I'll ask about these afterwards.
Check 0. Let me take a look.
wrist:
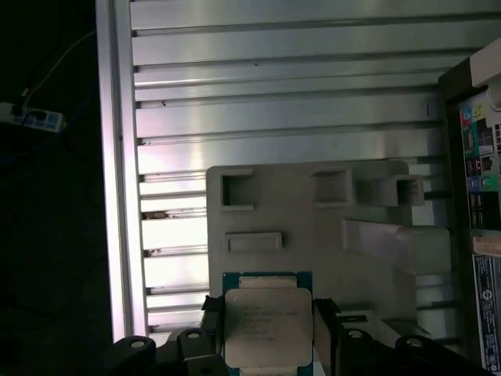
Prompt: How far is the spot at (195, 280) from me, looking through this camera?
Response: approx. 32.6 cm

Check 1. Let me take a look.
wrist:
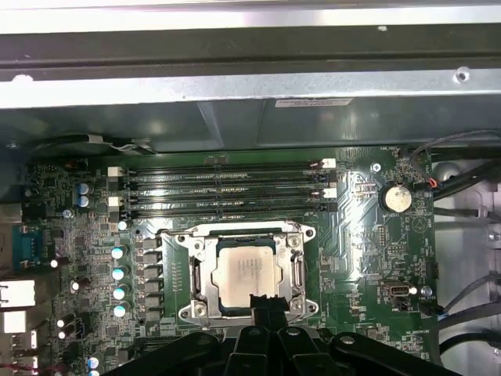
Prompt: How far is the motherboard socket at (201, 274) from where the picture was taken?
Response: approx. 22.3 cm

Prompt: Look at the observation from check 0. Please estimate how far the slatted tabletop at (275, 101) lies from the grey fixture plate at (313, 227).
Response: approx. 14.1 cm

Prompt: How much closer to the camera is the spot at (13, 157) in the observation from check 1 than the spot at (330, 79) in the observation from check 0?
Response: 15.9 cm

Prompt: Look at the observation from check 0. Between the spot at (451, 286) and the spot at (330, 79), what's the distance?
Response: approx. 26.2 cm

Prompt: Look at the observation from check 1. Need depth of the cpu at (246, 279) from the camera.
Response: approx. 22.2 cm

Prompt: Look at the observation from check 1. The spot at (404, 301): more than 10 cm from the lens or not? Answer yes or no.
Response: yes

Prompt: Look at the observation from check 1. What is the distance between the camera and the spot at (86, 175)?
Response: approx. 22.8 cm

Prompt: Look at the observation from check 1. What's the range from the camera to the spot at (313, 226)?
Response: approx. 23.2 cm

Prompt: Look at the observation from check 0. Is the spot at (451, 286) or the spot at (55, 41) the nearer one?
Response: the spot at (451, 286)

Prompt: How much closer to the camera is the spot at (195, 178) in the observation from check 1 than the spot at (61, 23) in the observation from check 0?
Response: 93.0 cm

